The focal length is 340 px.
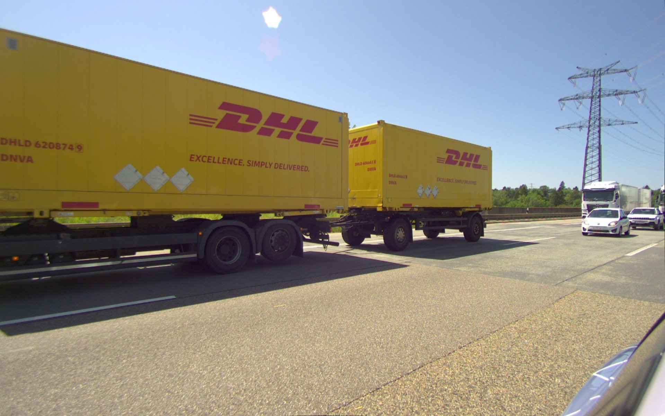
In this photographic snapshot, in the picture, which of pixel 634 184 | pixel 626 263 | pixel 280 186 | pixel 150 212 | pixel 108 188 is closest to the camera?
pixel 108 188

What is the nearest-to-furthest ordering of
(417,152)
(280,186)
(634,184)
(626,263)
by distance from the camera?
(280,186) → (626,263) → (417,152) → (634,184)

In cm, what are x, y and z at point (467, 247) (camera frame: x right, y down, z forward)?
(501, 148, 1237)

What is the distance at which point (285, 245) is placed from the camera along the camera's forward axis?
840 centimetres

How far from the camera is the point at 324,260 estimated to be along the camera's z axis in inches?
360

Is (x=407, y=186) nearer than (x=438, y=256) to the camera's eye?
No

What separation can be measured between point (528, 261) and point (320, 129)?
6.46m

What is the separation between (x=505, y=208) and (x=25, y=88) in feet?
124

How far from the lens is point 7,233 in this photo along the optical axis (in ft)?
17.9

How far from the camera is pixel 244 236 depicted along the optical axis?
764 cm

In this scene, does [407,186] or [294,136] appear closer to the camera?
[294,136]

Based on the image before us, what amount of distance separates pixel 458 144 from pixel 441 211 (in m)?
2.60

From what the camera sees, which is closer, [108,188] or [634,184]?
[108,188]

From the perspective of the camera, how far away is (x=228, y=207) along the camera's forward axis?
7396 millimetres

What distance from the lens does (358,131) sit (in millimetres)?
11570

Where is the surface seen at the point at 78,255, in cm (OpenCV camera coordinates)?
(-518, 103, 712)

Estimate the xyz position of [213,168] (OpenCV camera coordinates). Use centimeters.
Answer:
(-238, -71, 717)

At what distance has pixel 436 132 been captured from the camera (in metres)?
12.7

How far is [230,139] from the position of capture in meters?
7.44

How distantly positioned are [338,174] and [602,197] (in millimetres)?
31638

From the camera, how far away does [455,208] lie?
1444cm

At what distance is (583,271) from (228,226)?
26.3 ft

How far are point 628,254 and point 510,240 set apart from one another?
13.9 ft
